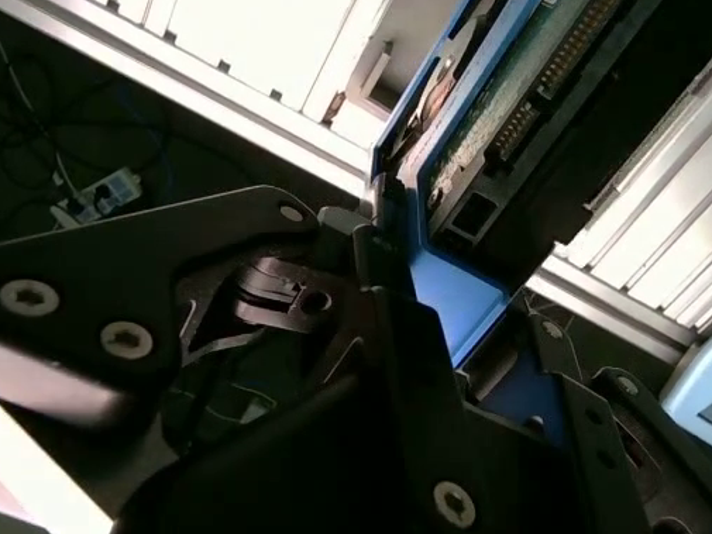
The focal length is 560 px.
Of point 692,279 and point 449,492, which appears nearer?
point 449,492

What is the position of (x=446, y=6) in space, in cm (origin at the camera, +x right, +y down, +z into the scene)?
(5.7, -16.5, 35.2)

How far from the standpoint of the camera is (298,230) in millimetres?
110

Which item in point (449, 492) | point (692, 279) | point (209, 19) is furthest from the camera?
point (692, 279)

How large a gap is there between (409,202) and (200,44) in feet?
0.976

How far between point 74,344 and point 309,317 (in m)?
0.050

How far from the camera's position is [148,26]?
38.0 cm

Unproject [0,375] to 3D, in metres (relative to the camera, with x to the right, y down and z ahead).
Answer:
(-0.041, 0.013, 0.066)

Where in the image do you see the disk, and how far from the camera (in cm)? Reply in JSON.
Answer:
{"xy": [523, 66], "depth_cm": 12.3}

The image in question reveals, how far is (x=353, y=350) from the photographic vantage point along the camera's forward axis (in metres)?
0.093

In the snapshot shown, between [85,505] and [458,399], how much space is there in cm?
5.0

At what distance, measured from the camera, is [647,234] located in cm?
43.1

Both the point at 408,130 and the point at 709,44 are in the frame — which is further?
the point at 408,130

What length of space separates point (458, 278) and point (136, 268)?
0.072 metres

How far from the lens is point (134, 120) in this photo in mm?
1267

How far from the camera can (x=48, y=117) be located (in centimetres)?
127.4

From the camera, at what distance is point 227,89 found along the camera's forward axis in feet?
1.308

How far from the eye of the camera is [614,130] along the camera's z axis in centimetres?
11.3
